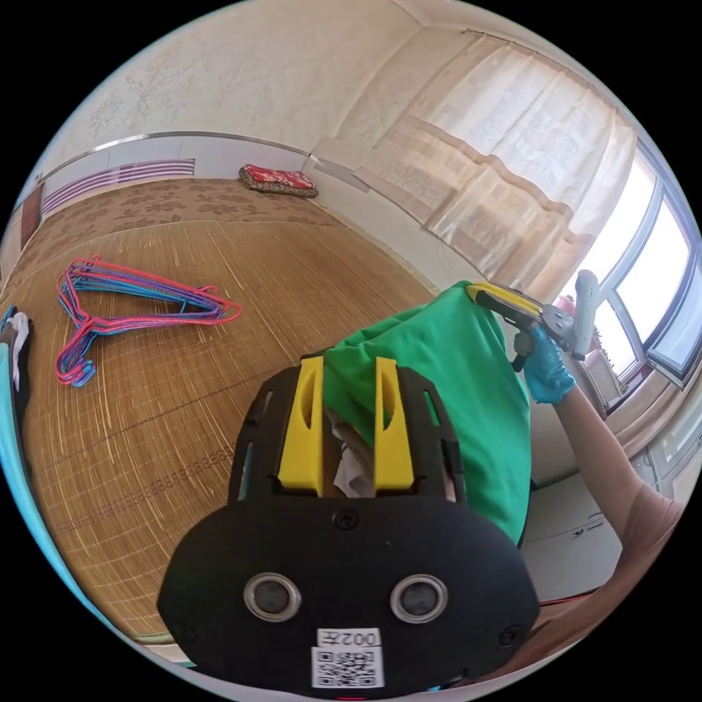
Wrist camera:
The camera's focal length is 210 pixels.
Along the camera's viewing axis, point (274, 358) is 37.1 centimetres out.
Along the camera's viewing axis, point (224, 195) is 80.9 centimetres out.
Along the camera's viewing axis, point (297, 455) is 6.8 centimetres out.
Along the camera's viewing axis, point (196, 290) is 29.5 centimetres out.
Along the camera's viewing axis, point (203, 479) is 19.4 centimetres out.
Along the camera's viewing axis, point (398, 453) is 7.0 centimetres out.
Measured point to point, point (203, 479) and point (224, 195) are 134.5 centimetres apart.
